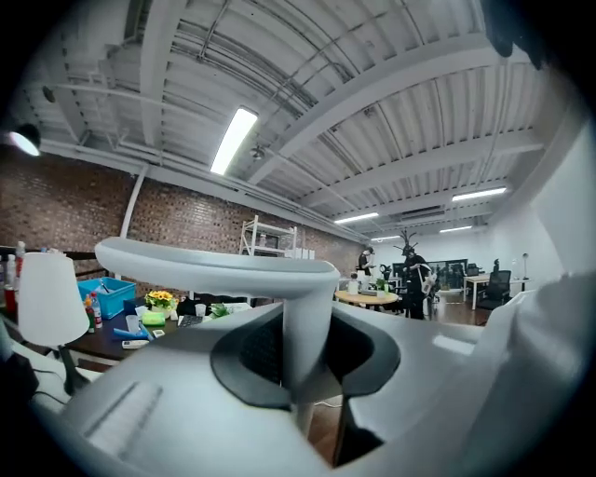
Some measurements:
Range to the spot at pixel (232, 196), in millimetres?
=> 2845 mm
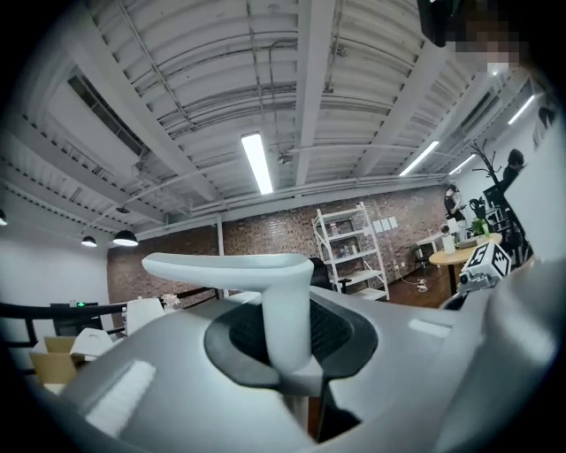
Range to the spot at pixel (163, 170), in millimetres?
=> 1795 mm
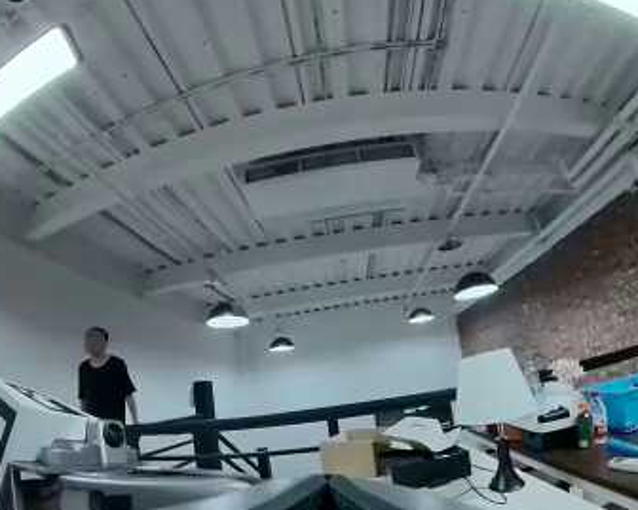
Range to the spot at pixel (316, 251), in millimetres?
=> 3678 mm
